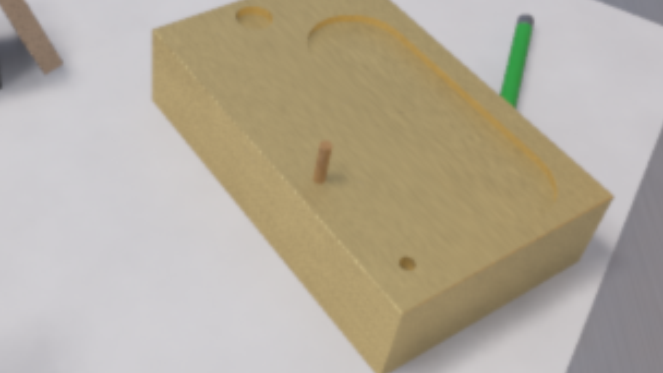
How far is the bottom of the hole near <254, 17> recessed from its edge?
5 mm

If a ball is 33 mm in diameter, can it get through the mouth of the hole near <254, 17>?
no

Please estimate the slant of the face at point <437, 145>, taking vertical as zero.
90 deg

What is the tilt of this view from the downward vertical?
43 deg

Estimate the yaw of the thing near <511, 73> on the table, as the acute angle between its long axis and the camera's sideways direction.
75 deg

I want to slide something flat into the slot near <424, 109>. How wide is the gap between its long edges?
50 mm

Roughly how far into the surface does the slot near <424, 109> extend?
4 mm

